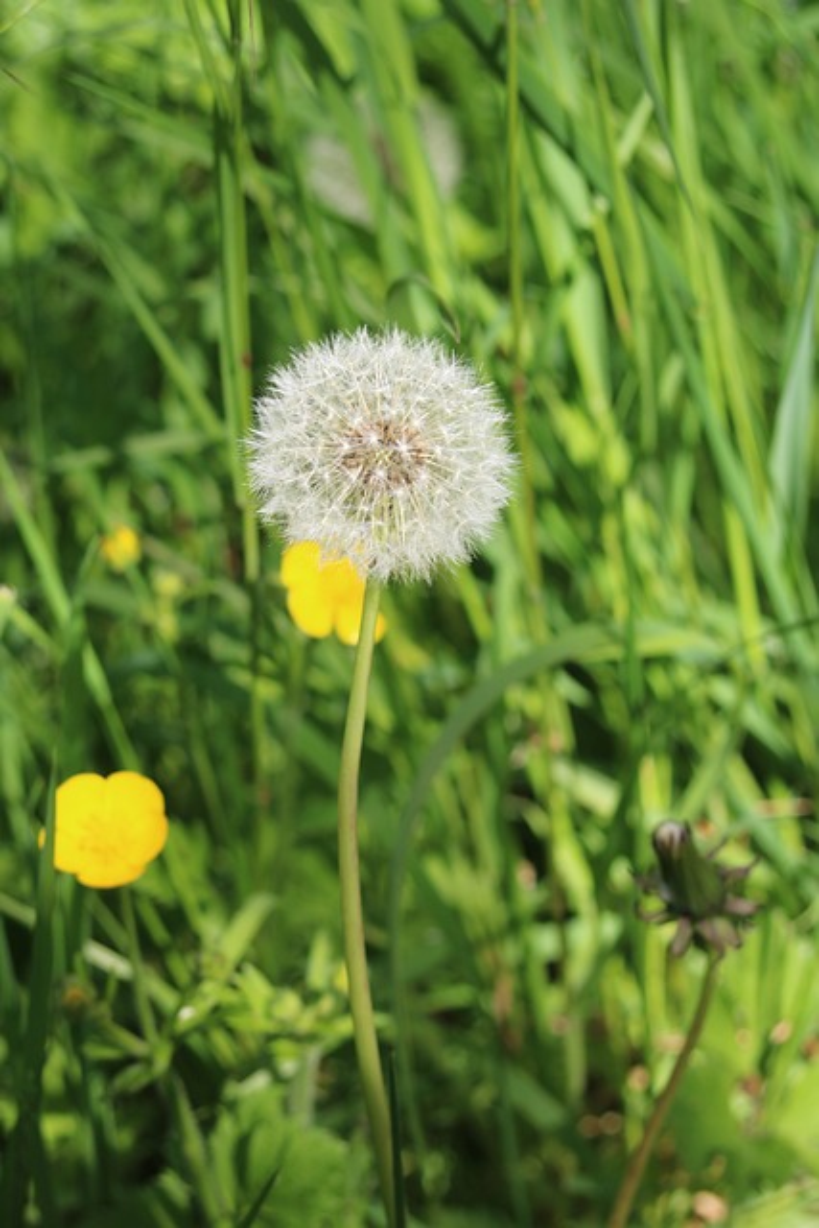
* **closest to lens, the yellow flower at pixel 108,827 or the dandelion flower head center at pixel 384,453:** The dandelion flower head center
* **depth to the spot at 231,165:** 0.43 meters
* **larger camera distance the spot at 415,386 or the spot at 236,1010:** The spot at 236,1010
